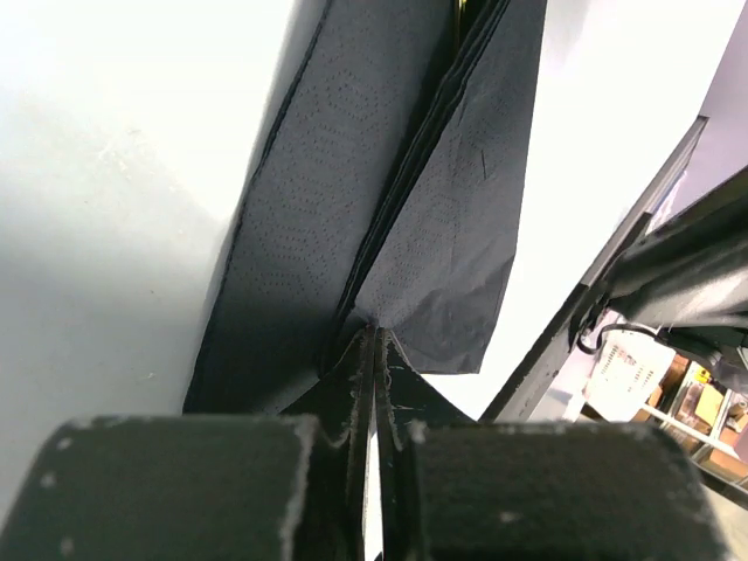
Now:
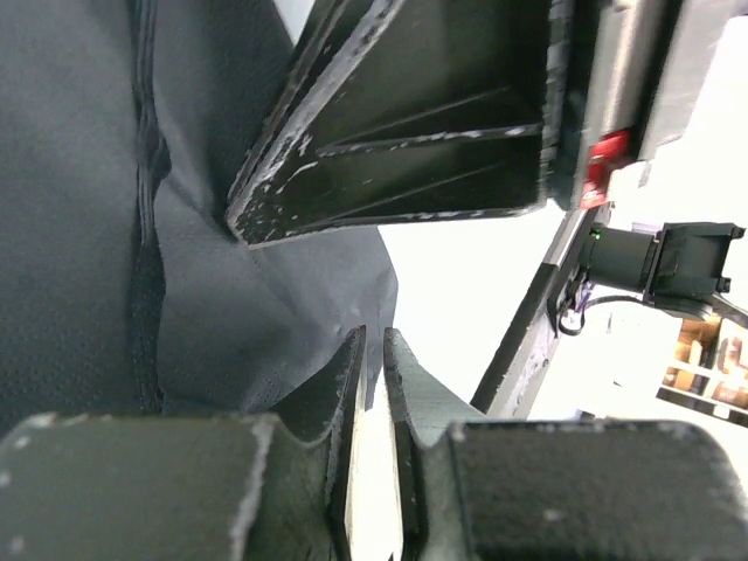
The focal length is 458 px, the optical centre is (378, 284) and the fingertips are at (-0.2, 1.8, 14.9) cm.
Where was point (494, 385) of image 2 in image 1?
[515, 384]
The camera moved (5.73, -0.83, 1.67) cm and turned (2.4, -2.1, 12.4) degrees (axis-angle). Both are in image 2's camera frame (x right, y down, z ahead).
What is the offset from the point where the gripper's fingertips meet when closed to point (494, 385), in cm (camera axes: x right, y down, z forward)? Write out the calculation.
Same point in image 1: (515, 384)
Lens distortion: small
Without the rotation = (515, 384) rotated by (-2.4, 2.1, -12.4) degrees = (556, 371)
Shift in x = 556 − 494 = 62 px
Pixels from centre = 556 − 378 = 178 px
Depth = (focal length × move right − pixels from centre × move ahead) ÷ shift = (458 × 5.73 − 178 × 1.67) ÷ 62 = (2624.34 − 297.26) ÷ 62 = 2327.08 ÷ 62 = 37.5 cm
Right of the camera = (x − centre x) × depth ÷ focal length = (494 − 378) × 37.5 ÷ 458 = 9.5 cm
Down from the camera = (y − centre y) × depth ÷ focal length = (385 − 284) × 37.5 ÷ 458 = 8.3 cm
Offset = (right, down, depth) − fingertips = (9.5, 8.3, 37.5) − (-0.2, 1.8, 14.9) = (9.7, 6.5, 22.6) cm
Between the fingers? no
